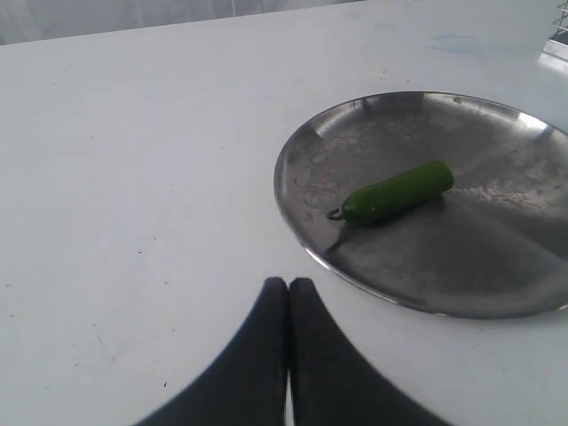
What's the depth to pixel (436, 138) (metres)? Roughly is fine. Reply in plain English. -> Along the camera's viewing axis, pixel (436, 138) is 0.38m out.
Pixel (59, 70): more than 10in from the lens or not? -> Yes
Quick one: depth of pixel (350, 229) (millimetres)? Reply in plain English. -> The depth of pixel (350, 229) is 306mm.
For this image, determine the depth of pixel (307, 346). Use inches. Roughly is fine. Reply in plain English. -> From the viewpoint of this photo, pixel (307, 346) is 3in away.
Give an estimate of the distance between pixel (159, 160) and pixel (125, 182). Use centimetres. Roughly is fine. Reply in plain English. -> The actual distance between pixel (159, 160) and pixel (125, 182) is close to 4cm.
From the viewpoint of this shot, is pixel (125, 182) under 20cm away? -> No
